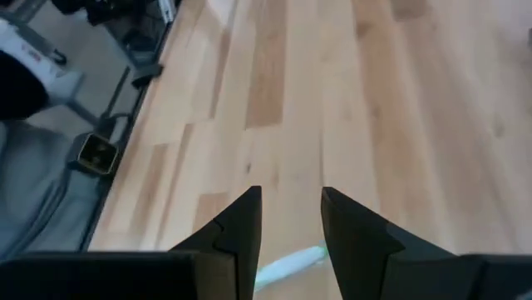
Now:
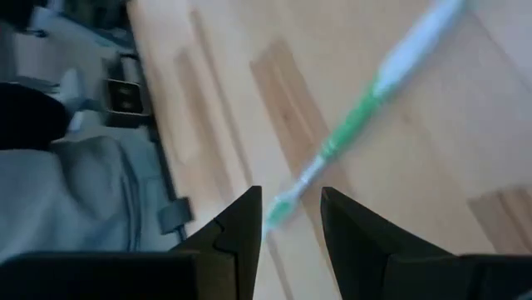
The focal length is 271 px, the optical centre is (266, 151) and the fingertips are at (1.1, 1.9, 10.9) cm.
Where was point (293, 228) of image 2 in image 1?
out of view
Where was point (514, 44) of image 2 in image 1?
out of view
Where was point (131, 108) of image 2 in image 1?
[98, 163]
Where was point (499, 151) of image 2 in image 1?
out of view
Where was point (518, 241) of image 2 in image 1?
out of view
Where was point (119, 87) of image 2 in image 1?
[99, 143]
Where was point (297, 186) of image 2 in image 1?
out of view
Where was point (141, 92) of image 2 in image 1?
[115, 153]
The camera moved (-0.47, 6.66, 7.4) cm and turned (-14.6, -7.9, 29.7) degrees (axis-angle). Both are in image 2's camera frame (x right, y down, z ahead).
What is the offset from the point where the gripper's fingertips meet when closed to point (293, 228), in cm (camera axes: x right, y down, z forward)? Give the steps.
In image 1: out of view, so can't triangulate
Depth ≈ 19.3 cm
Right of the camera = (x − centre x) × depth / focal length = (293 − 266) × 19.3 / 271 = 1.9 cm
Down from the camera = (y − centre y) × depth / focal length = (228 − 151) × 19.3 / 271 = 5.5 cm
From the fingertips = (right, down, depth) − fingertips = (1.9, 5.5, 19.3) − (1.1, 1.9, 10.9) = (0.8, 3.6, 8.4) cm
Between the fingers? no
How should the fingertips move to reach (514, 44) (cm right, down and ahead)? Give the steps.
In image 1: out of view, so can't triangulate
Depth ≈ 12.1 cm
Right of the camera = (x − centre x) × depth / focal length = (514 − 266) × 12.1 / 271 = 11.1 cm
Down from the camera = (y − centre y) × depth / focal length = (44 − 151) × 12.1 / 271 = -4.8 cm
From the fingertips = (right, down, depth) − fingertips = (11.1, -4.8, 12.1) − (1.1, 1.9, 10.9) = (10.0, -6.7, 1.2) cm
Between the fingers? no
